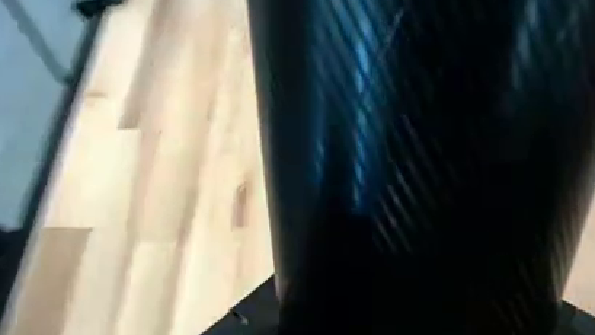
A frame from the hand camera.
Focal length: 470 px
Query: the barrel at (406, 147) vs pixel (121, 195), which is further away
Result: pixel (121, 195)
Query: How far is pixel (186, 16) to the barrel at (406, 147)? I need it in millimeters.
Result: 478
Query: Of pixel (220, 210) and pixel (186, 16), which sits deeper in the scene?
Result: pixel (186, 16)
